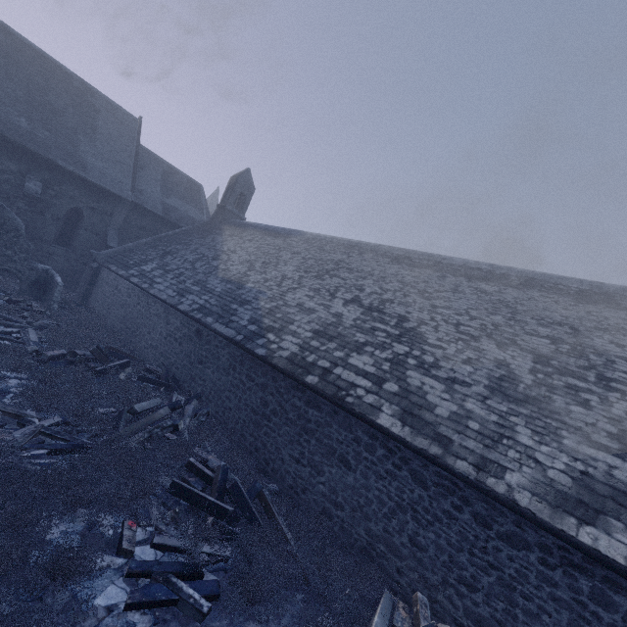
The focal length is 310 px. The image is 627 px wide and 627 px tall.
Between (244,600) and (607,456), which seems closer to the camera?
(244,600)

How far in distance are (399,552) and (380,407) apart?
267 cm

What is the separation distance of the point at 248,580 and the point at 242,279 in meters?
10.8

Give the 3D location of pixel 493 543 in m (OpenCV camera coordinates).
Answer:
(3.00, 3.83, 5.23)

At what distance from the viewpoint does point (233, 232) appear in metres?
20.2

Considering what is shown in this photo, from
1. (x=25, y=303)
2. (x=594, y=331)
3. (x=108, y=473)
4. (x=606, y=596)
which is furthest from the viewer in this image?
(x=25, y=303)

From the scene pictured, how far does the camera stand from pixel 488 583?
5.14 m

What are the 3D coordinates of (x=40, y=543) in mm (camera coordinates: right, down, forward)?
(-3787, 3189, 4352)

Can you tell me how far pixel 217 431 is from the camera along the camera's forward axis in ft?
29.3

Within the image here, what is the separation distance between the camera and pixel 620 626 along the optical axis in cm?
425

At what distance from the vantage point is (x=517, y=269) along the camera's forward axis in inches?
463

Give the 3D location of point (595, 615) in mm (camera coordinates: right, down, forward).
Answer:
(3955, 4244, 4402)

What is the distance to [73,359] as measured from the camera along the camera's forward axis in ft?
34.4

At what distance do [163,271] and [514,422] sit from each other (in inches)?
615

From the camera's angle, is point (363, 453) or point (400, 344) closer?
point (363, 453)

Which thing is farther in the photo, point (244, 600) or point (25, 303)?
point (25, 303)

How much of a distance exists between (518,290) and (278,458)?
9.72m

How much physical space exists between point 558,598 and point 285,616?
4074 mm

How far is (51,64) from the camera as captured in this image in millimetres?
19156

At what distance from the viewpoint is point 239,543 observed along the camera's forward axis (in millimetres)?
5484

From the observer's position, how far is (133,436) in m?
7.02

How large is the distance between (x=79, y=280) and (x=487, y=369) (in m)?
23.1

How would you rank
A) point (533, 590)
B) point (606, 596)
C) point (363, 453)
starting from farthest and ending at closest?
point (363, 453)
point (533, 590)
point (606, 596)
